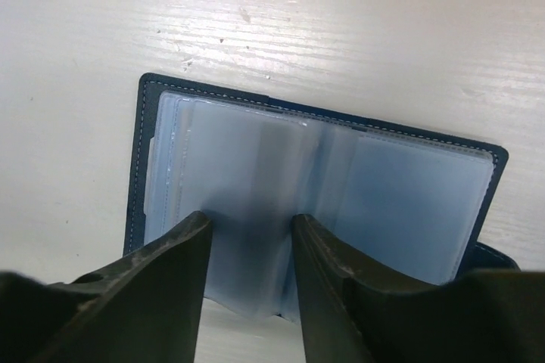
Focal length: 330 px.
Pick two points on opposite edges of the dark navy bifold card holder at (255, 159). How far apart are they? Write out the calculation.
Actual span ≈ 18.2 cm
Edge pixels: (129, 180), (504, 255)
Span in pixels = √((504 − 129)² + (255 − 180)²) = 382 px
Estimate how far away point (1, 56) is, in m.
0.15
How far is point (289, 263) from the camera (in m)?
0.15
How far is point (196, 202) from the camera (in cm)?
14.8
